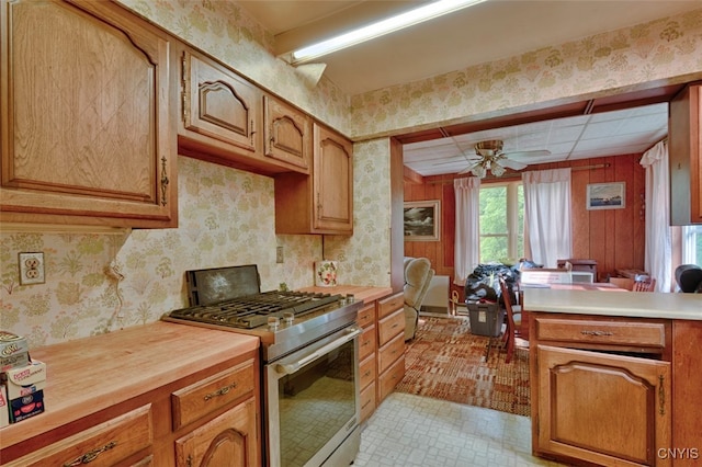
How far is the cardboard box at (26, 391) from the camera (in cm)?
75.2
